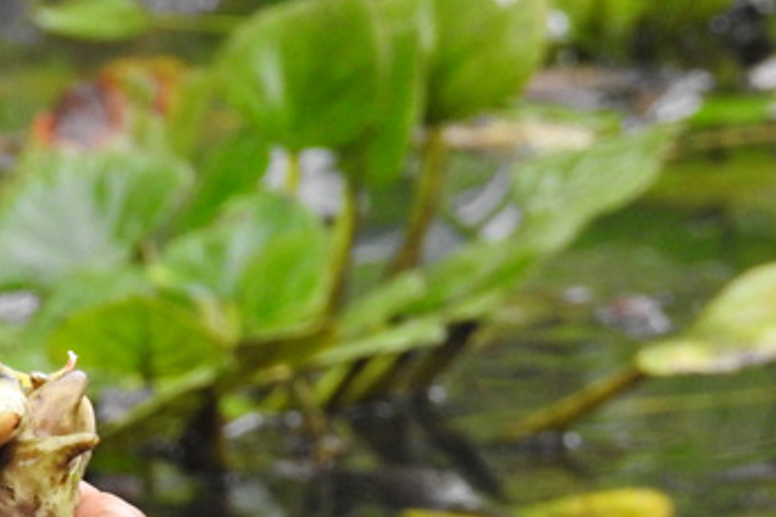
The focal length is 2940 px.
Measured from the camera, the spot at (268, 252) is 3.8 ft away.
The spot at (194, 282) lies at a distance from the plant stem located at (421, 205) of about 0.5 ft.
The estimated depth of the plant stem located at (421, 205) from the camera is 4.3 ft.
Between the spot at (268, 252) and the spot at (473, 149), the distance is 1.9 ft.
